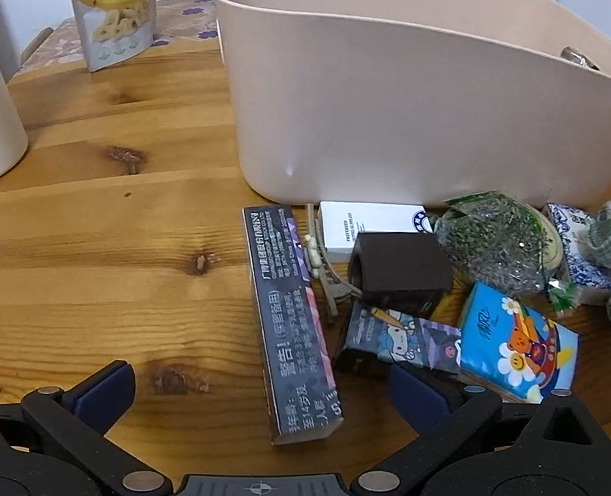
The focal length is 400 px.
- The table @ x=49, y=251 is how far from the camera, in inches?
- 7.9 in.
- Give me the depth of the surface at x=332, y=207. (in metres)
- 0.214 m.
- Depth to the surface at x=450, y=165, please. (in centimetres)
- 20.1 cm.
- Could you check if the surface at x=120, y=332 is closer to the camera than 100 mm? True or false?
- False.
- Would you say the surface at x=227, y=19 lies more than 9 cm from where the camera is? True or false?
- True.
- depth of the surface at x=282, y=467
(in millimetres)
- 144 mm.
